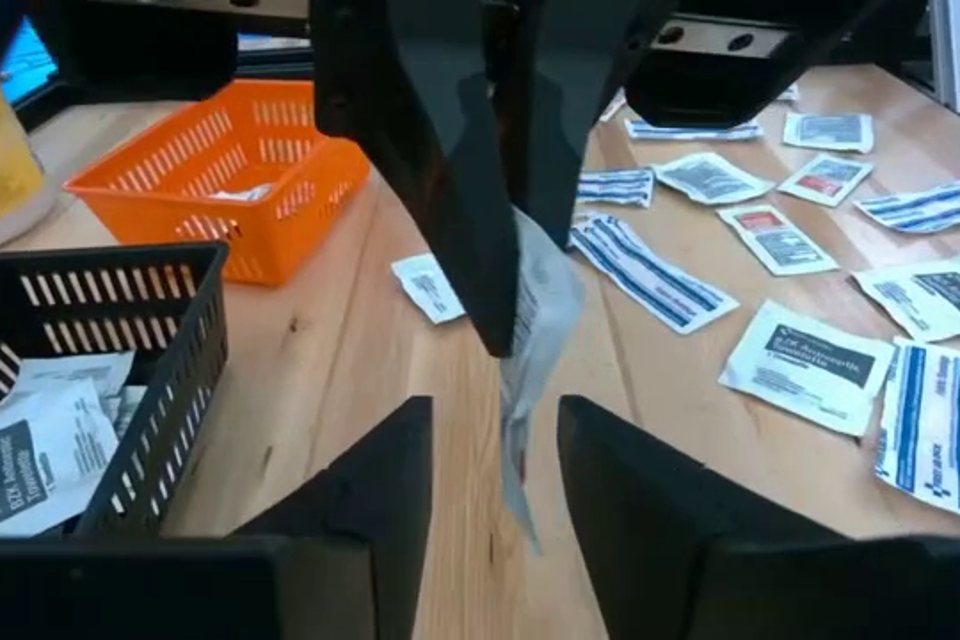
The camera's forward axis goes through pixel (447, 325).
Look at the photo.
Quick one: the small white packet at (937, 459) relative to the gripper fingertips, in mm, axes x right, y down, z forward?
158, 27, 85
